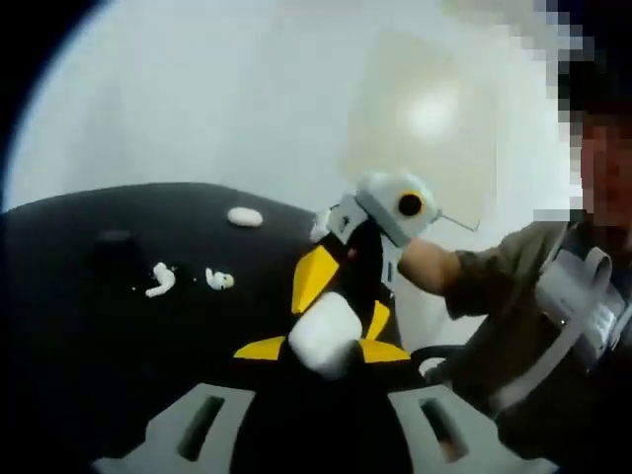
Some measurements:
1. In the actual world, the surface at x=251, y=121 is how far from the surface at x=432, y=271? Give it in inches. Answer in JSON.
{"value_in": 31.5}
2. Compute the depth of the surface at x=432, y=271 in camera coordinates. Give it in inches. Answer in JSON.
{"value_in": 12.9}
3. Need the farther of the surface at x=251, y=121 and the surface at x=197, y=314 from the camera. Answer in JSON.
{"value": "surface at x=251, y=121"}
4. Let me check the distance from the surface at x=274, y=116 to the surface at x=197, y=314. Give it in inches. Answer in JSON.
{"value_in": 30.7}
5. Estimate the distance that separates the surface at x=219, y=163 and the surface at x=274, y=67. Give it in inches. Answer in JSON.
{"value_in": 18.7}
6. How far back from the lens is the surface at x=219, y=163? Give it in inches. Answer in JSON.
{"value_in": 29.8}
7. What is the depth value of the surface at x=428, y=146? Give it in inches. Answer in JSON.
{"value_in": 24.5}
